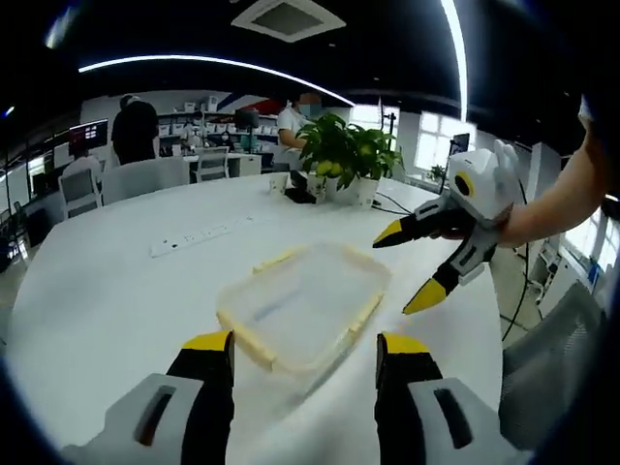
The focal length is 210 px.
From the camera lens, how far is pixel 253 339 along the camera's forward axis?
0.411ft

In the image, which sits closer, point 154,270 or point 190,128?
point 154,270

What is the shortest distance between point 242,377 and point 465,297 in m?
0.382

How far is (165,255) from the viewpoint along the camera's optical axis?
1.037 feet

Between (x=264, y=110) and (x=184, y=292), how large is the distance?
6.838m

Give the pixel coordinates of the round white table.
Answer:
(106, 300)

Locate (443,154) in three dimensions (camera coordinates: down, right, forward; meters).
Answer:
(-2.235, 3.569, 4.143)

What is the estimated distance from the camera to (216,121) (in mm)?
4428

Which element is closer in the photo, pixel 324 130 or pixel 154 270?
pixel 154 270

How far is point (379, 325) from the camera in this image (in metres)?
0.235

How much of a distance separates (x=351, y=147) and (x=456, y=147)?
262.0cm

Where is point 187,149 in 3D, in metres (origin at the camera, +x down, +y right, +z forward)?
(-2.092, -2.761, 3.836)

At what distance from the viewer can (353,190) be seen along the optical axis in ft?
2.221

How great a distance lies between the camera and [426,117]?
13.672 feet

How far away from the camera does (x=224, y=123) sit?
4459mm

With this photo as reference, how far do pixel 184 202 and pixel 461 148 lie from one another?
3.045 metres

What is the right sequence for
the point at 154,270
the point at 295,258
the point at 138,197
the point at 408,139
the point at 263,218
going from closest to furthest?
1. the point at 295,258
2. the point at 154,270
3. the point at 263,218
4. the point at 138,197
5. the point at 408,139

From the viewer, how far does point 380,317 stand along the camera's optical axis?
9.84 inches
